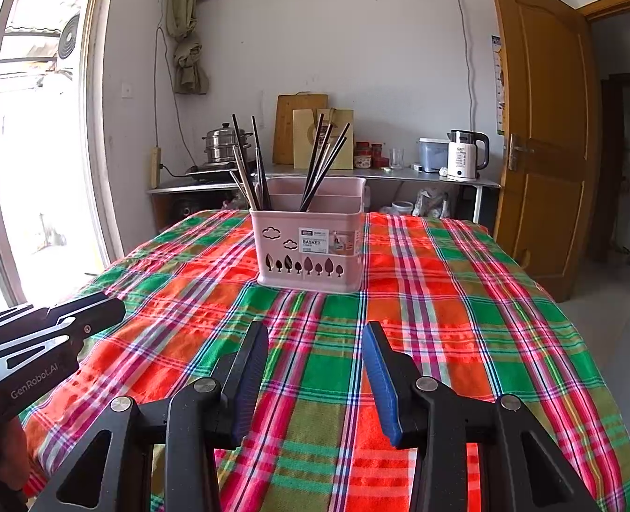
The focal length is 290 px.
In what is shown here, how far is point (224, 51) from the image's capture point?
1479mm

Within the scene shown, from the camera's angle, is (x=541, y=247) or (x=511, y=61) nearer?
(x=511, y=61)

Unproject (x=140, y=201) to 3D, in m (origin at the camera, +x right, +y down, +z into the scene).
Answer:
(-0.957, -0.303, 1.360)

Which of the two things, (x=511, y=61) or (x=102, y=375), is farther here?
(x=511, y=61)

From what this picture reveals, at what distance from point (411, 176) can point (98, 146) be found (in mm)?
1546

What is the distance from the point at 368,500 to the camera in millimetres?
136

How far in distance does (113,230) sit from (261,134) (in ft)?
3.44

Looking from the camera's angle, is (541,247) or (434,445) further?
(541,247)

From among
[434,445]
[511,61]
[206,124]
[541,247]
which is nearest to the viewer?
[434,445]

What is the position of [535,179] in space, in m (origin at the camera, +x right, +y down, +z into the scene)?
(1.122, -0.390, 1.116)

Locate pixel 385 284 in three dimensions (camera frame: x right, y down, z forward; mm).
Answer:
(98, 40, 392)

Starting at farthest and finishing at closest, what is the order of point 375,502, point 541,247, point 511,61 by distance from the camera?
point 541,247, point 511,61, point 375,502

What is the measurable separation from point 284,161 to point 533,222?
1.48 m

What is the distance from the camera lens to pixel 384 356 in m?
0.09

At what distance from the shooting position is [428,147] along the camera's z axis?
1363 mm

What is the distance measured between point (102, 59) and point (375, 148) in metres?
1.59

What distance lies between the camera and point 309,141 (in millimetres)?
1397

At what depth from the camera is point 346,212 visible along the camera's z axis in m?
0.38

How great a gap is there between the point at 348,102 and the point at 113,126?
1.31 metres

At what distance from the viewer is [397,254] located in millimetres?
489

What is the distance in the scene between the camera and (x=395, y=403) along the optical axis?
7.1 centimetres

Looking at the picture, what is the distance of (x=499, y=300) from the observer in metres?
0.34

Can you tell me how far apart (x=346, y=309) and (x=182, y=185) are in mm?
1368
